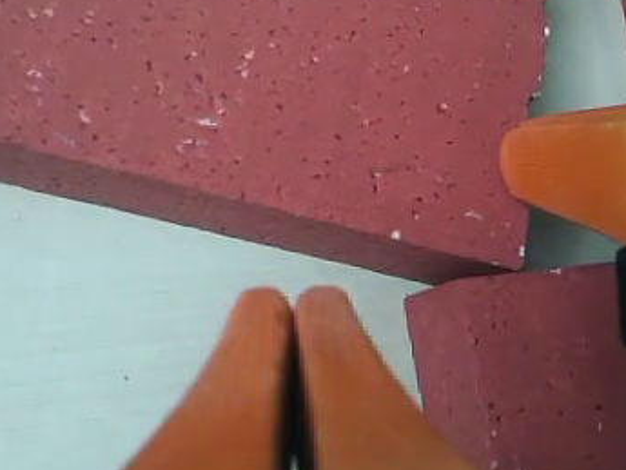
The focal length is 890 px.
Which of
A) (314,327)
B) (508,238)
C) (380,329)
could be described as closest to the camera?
(314,327)

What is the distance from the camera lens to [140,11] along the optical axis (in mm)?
260

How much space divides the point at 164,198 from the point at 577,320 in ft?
0.426

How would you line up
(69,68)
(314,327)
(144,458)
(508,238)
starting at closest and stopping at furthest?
1. (144,458)
2. (314,327)
3. (69,68)
4. (508,238)

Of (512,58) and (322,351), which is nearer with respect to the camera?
(322,351)

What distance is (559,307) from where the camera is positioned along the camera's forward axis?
27.7 centimetres

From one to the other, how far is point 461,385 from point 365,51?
105mm

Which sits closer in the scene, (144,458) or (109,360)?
(144,458)

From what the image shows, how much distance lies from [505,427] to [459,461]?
0.194 metres

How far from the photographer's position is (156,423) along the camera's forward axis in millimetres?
288

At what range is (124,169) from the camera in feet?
0.820

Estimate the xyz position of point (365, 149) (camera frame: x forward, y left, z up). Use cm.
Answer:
(27.0, -1.6, 2.6)

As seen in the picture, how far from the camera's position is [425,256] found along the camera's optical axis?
0.921 feet

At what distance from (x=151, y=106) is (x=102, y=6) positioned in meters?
0.034

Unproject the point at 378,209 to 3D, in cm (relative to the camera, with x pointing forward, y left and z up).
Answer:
(26.7, -1.9, 0.8)

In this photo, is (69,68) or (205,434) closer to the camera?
(205,434)

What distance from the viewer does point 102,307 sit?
0.290 m

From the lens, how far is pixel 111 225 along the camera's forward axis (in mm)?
295

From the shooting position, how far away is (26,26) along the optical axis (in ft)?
0.820

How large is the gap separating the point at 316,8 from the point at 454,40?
1.83 inches

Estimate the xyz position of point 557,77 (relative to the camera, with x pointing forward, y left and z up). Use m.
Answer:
(0.351, -0.096, 0.062)

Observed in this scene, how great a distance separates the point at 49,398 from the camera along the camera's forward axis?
0.924ft

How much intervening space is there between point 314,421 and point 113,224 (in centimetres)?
21.9
